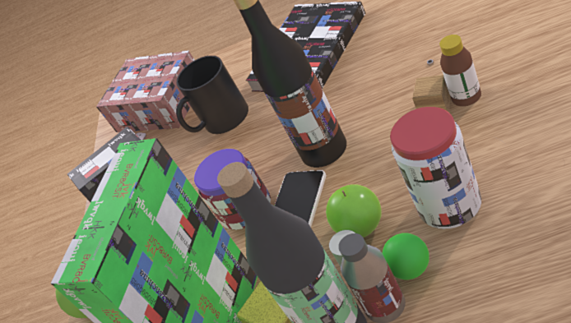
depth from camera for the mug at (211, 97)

115.8 cm

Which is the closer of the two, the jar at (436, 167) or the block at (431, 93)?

the jar

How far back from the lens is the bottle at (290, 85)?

94.9 cm

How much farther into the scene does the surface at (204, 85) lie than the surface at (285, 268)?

44.1 cm

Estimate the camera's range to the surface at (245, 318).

88.3 cm

